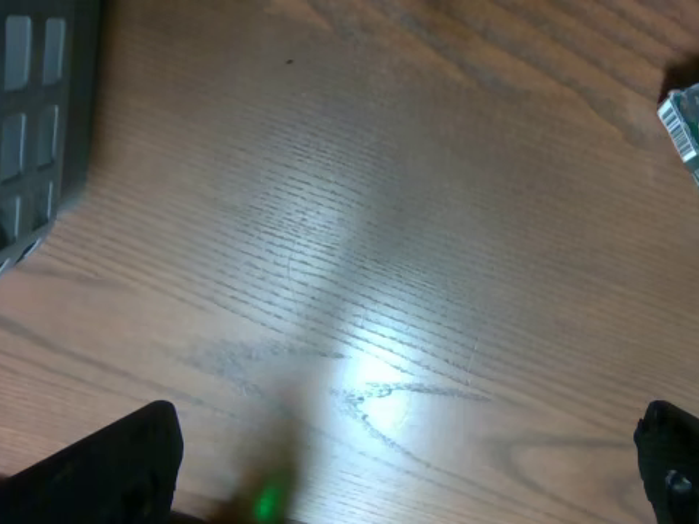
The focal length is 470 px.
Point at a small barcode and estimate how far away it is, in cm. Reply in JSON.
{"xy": [670, 118], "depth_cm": 23.0}
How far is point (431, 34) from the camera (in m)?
0.23
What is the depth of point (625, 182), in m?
0.26
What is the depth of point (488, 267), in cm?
27.9
